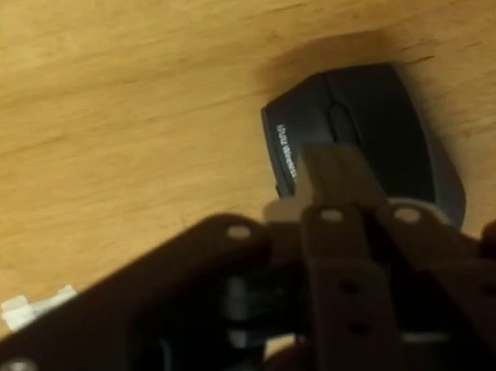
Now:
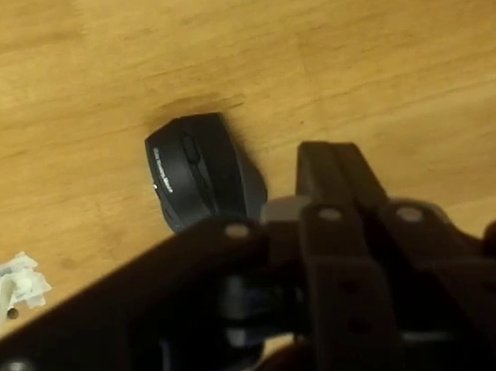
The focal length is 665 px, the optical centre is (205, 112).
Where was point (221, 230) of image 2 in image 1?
on the gripper
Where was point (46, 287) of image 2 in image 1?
hidden
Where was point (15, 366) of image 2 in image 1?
on the gripper
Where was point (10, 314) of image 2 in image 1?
hidden
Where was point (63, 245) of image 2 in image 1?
hidden
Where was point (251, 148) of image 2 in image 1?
[440, 133]
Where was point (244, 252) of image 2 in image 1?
on the gripper
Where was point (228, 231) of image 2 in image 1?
on the gripper
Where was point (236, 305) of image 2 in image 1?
on the gripper
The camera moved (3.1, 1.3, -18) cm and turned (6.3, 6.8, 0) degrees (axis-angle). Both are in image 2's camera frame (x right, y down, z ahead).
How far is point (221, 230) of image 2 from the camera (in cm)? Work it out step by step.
In image 1: it moves with the camera, so can't triangulate
Depth by eye ≈ 12.0 cm
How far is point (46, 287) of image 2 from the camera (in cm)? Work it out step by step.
In image 1: hidden, so can't triangulate
Depth by eye ≈ 46.9 cm
